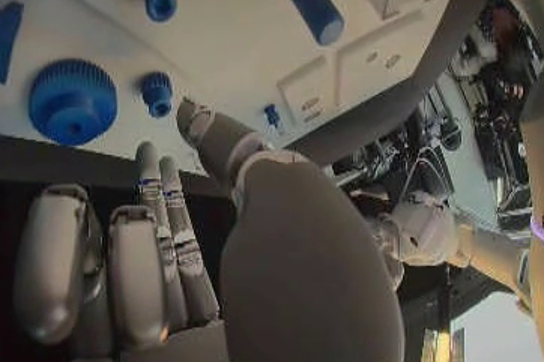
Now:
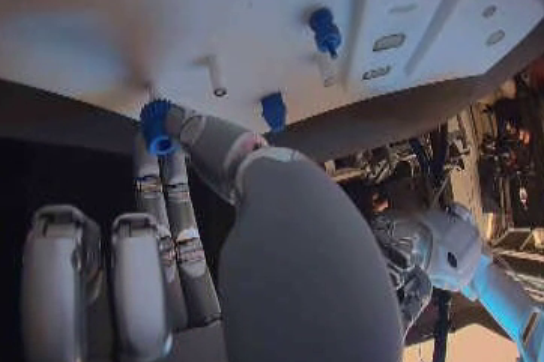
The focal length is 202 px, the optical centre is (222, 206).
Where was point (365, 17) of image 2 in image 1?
[289, 101]
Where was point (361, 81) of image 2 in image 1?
[306, 121]
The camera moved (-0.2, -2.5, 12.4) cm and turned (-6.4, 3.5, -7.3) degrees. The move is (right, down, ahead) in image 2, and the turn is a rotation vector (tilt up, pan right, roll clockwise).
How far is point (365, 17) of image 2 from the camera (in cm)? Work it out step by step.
Same point in image 1: (289, 101)
Lens distortion: too large to triangulate
Depth: about 7.3 cm
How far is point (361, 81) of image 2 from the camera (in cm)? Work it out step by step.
Same point in image 1: (306, 121)
Lens distortion: too large to triangulate
Depth: about 14.0 cm
